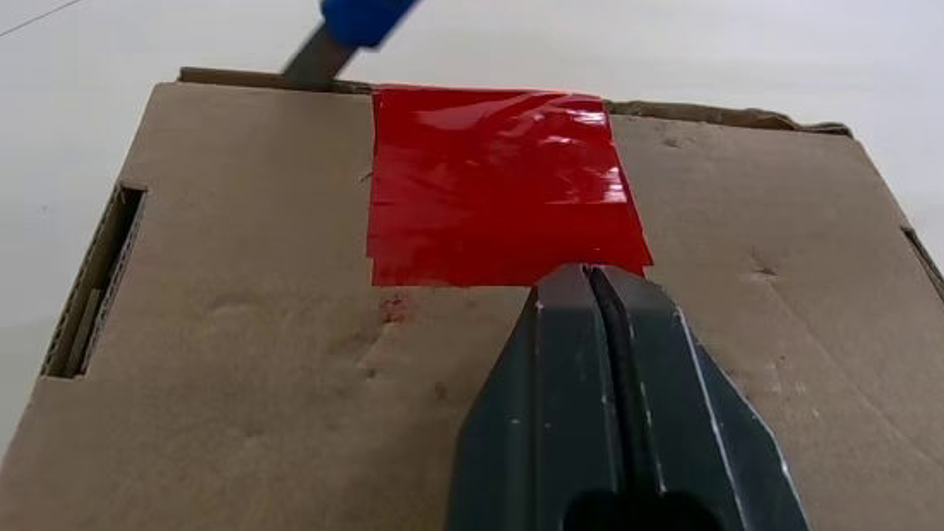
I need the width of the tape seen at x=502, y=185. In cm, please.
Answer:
4.5
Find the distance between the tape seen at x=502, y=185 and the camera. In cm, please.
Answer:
11.8
